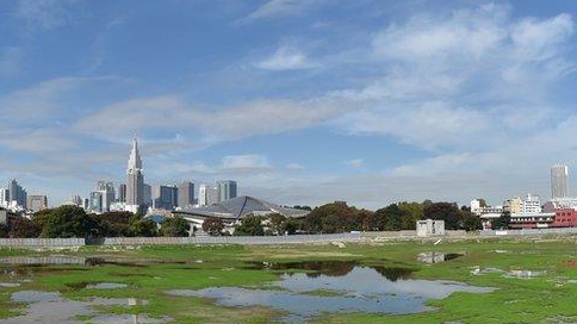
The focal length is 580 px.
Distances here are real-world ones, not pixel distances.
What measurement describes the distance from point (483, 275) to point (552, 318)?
23.3 m

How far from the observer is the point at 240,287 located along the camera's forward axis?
43308 millimetres

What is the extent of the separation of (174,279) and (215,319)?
20.6 metres

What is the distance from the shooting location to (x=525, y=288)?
137 feet

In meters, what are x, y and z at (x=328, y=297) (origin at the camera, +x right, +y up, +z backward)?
(2.53, -8.99, -38.19)

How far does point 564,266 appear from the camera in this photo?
198ft

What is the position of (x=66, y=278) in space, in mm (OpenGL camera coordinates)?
(-19419, -10130, -48136)

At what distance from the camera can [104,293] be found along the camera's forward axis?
124 feet

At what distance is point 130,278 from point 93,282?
14.5 feet

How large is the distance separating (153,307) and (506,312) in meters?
18.9

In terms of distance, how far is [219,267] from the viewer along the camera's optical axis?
206 ft

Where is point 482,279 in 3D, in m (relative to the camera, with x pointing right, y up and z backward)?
(15.82, -9.89, -49.54)

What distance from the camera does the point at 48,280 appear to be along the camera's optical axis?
1816 inches

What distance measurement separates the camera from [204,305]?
109ft

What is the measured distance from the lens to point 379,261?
72.9 meters

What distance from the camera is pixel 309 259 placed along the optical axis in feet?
262
